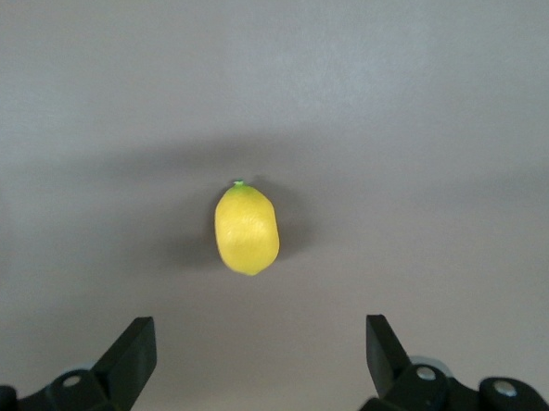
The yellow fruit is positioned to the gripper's left.
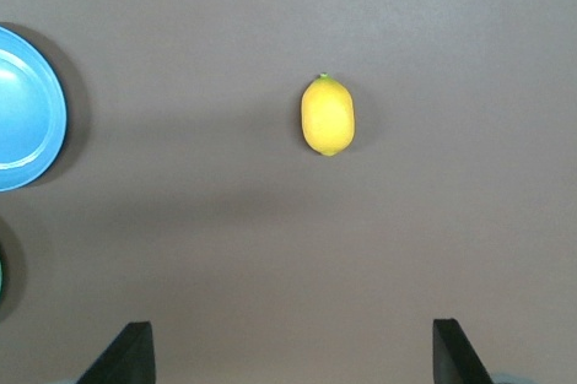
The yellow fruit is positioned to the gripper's right.
